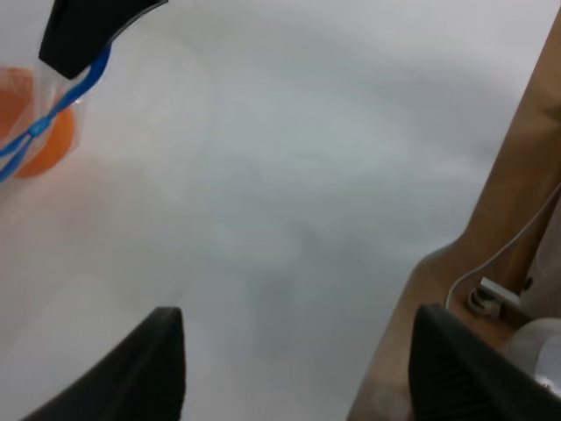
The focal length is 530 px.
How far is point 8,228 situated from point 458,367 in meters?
0.373

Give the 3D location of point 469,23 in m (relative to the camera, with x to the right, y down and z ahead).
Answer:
(0.182, -0.189, 0.532)

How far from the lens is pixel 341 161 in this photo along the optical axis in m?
0.435

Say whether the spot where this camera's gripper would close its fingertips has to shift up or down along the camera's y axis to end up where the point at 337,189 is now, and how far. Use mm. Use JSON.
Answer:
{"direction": "up", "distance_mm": 50}

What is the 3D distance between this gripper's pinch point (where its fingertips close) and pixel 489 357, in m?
0.043

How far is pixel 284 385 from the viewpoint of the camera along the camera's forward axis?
34.0cm

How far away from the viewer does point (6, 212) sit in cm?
39.4

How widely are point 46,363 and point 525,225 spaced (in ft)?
3.759

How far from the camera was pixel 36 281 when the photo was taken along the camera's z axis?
0.368 meters

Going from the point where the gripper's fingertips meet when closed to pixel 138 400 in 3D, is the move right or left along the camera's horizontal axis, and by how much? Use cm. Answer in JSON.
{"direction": "left", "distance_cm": 2.8}

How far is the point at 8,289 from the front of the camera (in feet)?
1.191

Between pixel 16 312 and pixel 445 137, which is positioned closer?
pixel 16 312

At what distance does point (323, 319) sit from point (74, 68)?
220 mm

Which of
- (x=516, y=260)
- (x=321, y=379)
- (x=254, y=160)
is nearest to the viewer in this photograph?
(x=321, y=379)

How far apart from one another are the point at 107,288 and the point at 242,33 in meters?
0.276

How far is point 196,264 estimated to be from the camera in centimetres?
38.1

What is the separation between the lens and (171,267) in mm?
379

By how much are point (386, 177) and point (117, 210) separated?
211 millimetres

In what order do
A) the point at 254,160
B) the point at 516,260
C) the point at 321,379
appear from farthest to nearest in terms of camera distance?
the point at 516,260 > the point at 254,160 > the point at 321,379

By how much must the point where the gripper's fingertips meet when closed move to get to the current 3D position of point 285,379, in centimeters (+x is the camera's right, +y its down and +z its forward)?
(-0.3, 7.6, 21.8)

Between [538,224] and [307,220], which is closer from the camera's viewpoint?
[307,220]

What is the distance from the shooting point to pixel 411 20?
53.1 cm

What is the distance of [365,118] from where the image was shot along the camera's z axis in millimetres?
461

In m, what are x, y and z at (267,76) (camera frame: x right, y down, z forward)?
(-0.016, -0.124, 0.481)

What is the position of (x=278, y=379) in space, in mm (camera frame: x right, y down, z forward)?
(-5, 106, 342)

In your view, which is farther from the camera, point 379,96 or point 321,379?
point 379,96

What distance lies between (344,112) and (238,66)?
0.107 metres
